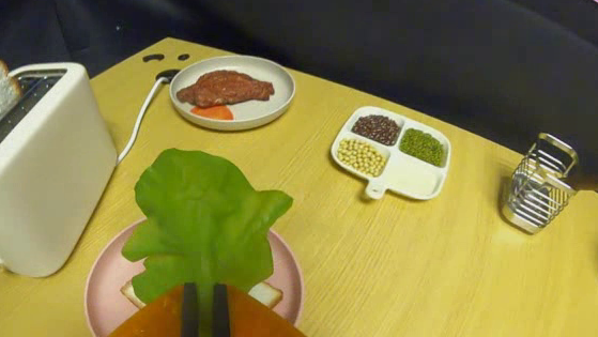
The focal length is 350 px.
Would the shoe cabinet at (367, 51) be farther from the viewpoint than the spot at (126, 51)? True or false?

I don't see the shoe cabinet anywhere in the frame.

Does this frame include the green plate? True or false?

False.

